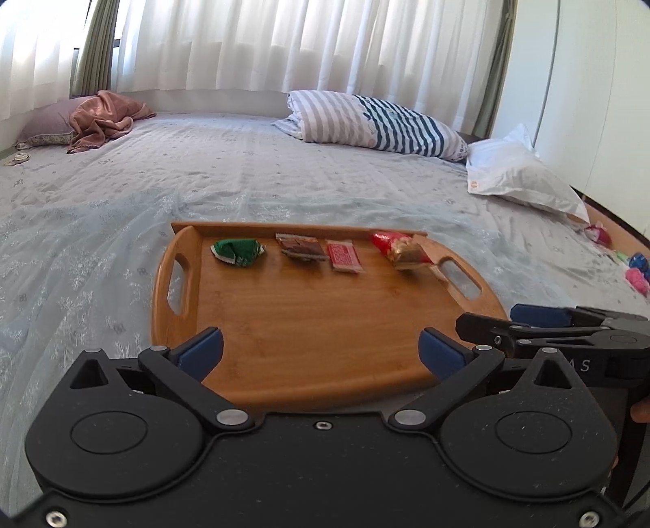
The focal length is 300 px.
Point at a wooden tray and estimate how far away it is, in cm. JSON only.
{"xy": [309, 337], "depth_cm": 26.0}
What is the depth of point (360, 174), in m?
0.815
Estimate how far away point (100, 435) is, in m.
0.043
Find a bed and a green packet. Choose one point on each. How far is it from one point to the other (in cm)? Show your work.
Bed: at (284, 183), depth ≈ 60.4 cm
Green packet: at (238, 252), depth ≈ 31.9 cm
Offset across the image ≈ 14.5 cm
Depth offset = 60.4 − 31.9 = 28.5 cm
Total distance = √(offset across the image² + depth offset²) = √(14.5² + 28.5²) = 32.0 cm
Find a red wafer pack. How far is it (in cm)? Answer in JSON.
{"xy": [344, 257], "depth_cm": 37.1}
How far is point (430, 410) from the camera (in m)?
0.061
